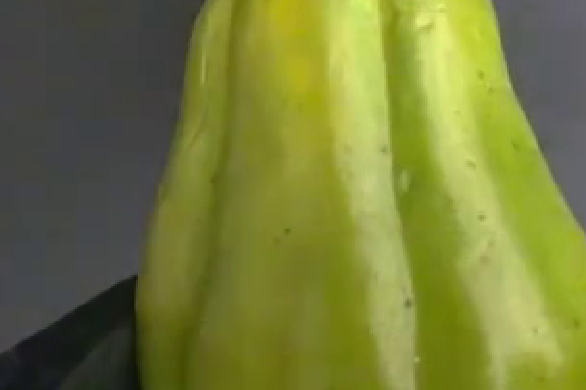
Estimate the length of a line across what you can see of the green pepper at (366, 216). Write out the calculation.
Actual size ≈ 5.8 cm
Edge pixels: (152, 216), (573, 216)
Apparent size = 573 - 152 = 421 px
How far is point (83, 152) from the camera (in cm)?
17.5
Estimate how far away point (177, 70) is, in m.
0.164
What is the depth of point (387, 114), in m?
0.078
